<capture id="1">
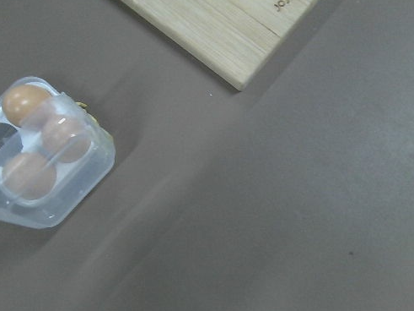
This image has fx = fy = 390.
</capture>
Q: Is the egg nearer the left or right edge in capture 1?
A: left
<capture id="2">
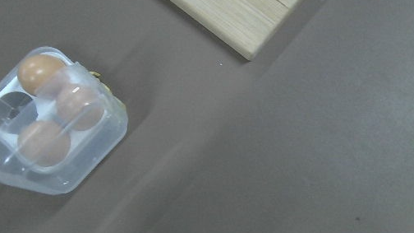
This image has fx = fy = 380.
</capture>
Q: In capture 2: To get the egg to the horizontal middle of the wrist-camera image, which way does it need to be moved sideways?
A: right
